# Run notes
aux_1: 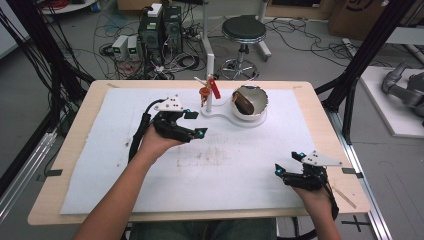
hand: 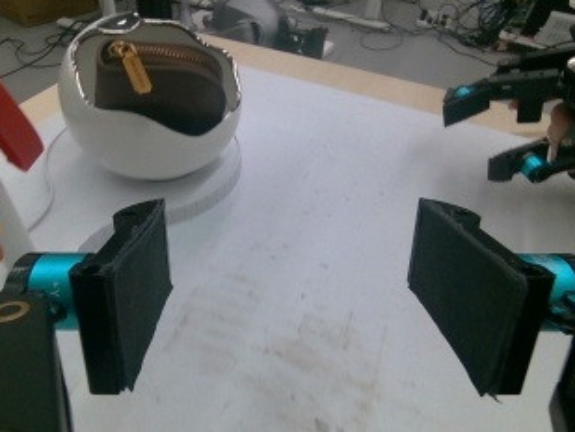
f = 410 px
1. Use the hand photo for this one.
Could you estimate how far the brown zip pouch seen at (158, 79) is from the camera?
roughly 24.0 centimeters
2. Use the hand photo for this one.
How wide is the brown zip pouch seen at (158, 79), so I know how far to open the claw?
roughly 4.4 centimeters
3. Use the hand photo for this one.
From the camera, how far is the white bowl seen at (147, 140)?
roughly 27.0 centimeters
